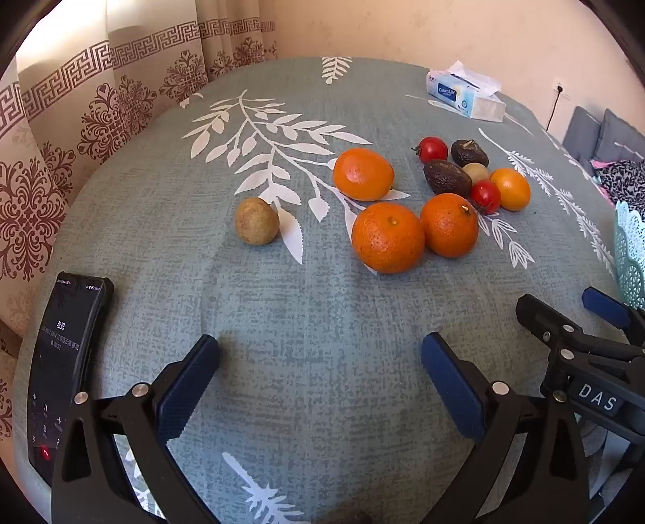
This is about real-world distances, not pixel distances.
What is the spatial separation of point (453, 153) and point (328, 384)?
0.23m

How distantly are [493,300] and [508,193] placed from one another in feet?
0.33

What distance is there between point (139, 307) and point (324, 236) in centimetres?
12.1

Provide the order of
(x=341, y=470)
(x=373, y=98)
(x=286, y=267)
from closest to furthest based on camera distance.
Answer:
(x=341, y=470) → (x=286, y=267) → (x=373, y=98)

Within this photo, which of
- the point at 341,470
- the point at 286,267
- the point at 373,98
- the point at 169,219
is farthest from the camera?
the point at 373,98

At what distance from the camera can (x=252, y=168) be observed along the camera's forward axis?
191 millimetres

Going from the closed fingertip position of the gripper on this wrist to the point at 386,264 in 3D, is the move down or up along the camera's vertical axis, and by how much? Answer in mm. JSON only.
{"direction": "up", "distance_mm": 36}

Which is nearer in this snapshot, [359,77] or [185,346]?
[185,346]

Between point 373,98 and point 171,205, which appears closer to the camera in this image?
point 171,205

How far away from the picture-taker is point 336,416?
0.09 metres

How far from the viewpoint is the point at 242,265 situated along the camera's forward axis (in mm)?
136

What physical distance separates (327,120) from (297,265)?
0.639 ft

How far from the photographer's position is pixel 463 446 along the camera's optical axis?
7.7cm

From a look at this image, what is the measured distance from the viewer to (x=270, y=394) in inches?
3.78

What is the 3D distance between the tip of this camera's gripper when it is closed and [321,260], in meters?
0.04

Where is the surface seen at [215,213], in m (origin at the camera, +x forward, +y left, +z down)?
(0.160, 0.073, -0.037)

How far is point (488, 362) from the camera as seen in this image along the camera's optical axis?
0.10m

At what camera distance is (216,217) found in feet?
0.52

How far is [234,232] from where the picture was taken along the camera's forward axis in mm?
149

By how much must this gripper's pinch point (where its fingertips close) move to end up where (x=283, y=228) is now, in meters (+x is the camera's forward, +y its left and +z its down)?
(0.022, 0.022, -0.058)

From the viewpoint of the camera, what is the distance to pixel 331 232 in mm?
151

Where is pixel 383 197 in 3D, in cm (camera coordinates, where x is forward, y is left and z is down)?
(16.1, -4.3, -4.7)

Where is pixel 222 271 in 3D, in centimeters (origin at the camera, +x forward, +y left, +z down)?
(13.3, 5.5, 0.3)

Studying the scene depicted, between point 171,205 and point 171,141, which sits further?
point 171,141

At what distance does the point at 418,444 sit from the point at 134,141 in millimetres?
404

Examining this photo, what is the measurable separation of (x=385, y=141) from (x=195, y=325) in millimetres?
228

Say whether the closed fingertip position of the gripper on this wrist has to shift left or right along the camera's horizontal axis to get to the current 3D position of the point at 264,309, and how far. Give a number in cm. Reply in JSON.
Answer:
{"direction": "left", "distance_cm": 2.7}
